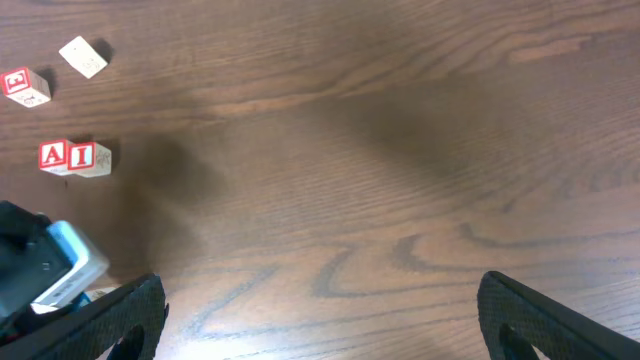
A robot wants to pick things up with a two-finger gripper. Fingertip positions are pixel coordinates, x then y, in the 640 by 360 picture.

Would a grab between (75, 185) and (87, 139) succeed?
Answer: Yes

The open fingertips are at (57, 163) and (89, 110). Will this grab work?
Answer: No

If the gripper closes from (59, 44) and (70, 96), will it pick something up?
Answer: No

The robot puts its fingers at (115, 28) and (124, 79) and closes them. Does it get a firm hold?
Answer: No

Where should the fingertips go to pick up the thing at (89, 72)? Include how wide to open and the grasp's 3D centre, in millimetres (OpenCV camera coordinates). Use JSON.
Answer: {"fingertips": [[65, 79], [116, 49]], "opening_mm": 71, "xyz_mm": [-284, -144, 404]}

